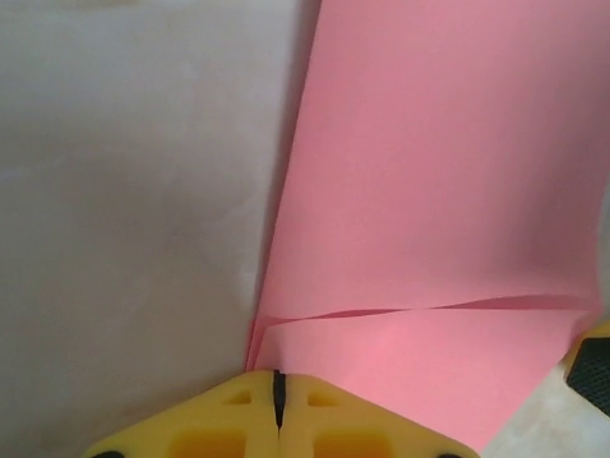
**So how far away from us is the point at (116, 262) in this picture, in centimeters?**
The depth is 8 centimeters.

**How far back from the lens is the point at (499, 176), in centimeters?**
I'd say 12 centimeters.

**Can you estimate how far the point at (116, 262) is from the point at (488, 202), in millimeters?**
Somewhere around 82 millimeters.

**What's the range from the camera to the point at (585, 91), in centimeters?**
It's roughly 12 centimeters from the lens.

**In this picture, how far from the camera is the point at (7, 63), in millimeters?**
I'd say 62 millimeters.

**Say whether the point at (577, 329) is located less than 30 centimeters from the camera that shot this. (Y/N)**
Y.

